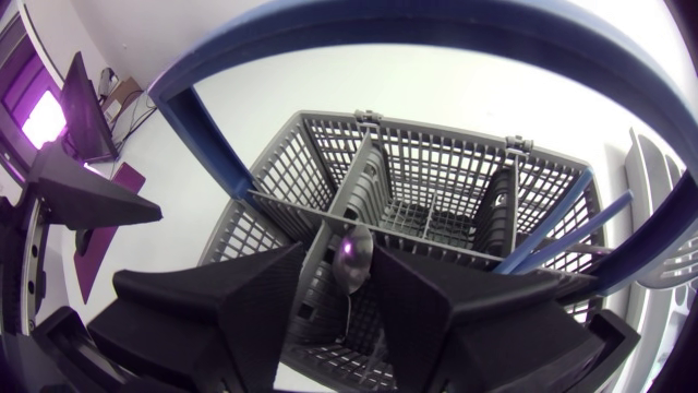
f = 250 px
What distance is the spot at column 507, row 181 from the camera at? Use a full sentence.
The distance between the lens and the spot at column 507, row 181 is 13.0 cm.
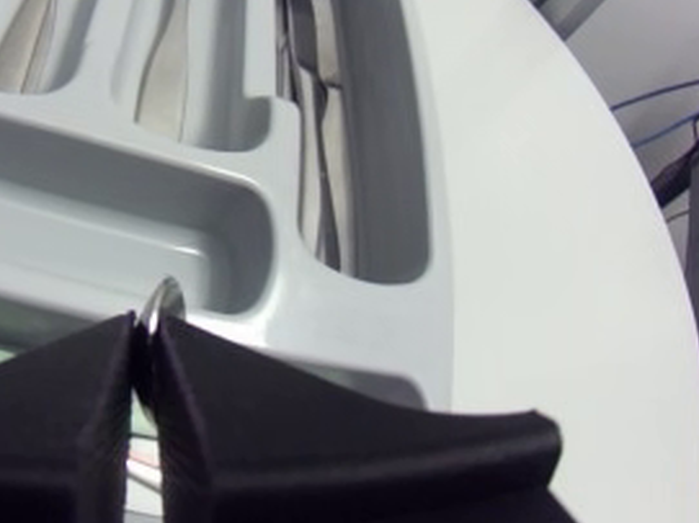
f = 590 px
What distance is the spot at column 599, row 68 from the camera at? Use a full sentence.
The distance between the lens and the spot at column 599, row 68 is 88.7 cm.
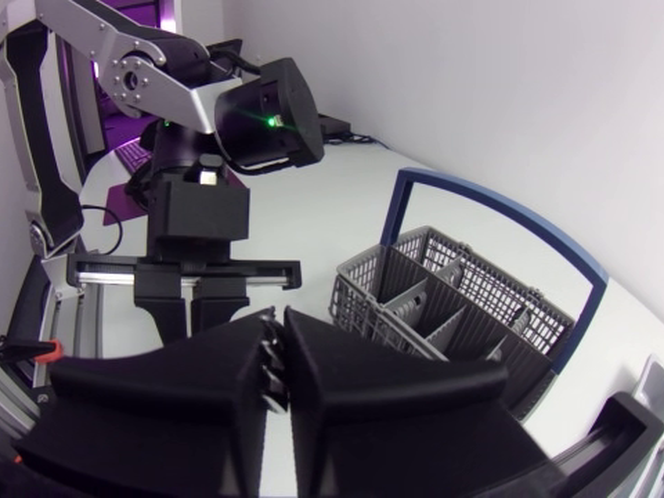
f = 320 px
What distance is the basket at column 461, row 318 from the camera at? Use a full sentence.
The distance between the lens and the basket at column 461, row 318 is 28.3 cm.
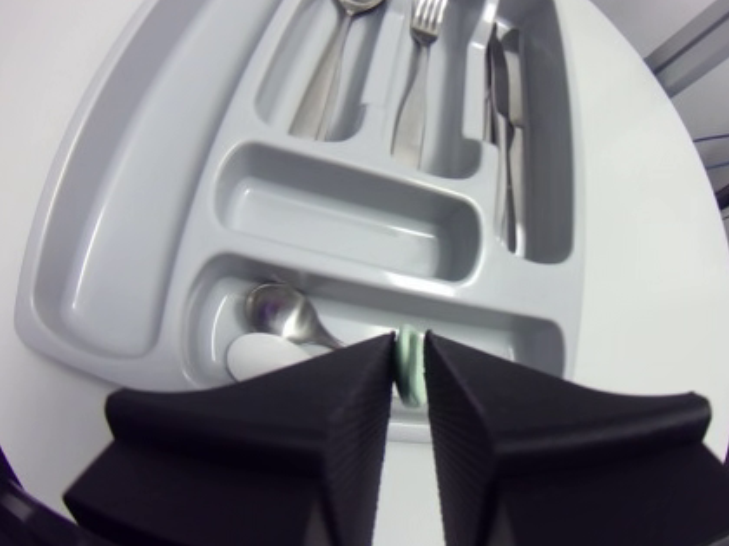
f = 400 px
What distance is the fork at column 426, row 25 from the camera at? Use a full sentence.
The distance between the lens and the fork at column 426, row 25 is 26.1 cm.
